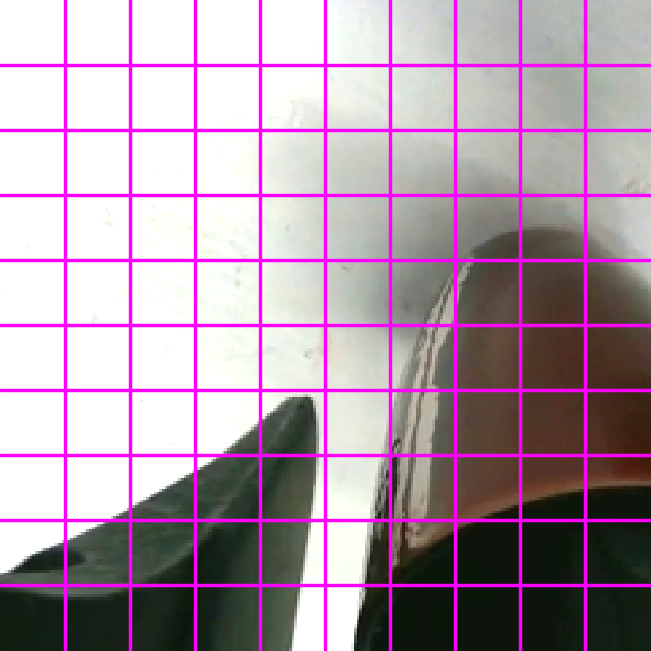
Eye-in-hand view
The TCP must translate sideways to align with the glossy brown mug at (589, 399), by 2.4cm right.
